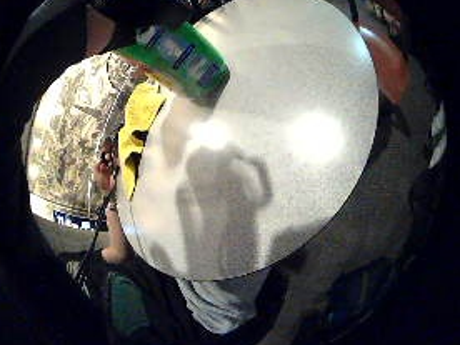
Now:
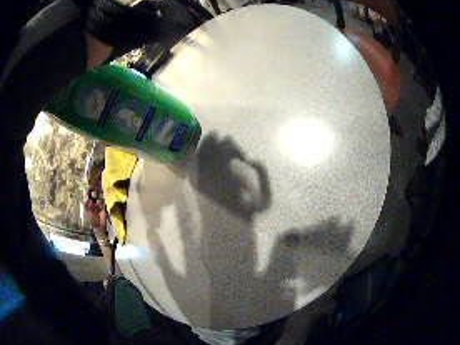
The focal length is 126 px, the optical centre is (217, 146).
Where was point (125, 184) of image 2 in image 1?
[143, 135]
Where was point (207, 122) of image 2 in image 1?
[229, 66]
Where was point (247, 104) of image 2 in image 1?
[262, 50]
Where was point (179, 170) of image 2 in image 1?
[202, 103]
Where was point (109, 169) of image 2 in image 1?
[129, 122]
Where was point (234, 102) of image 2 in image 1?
[251, 50]
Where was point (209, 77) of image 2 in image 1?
[230, 40]
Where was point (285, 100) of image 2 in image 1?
[290, 45]
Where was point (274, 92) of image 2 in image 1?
[281, 41]
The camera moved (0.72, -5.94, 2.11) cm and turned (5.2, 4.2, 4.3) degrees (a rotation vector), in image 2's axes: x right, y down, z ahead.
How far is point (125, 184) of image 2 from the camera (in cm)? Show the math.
Match in image 1: (143, 135)
Lens distortion: too large to triangulate
Depth ≈ 21.3 cm
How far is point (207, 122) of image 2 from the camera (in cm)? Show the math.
Match in image 1: (229, 66)
Lens distortion: too large to triangulate
Depth ≈ 11.9 cm
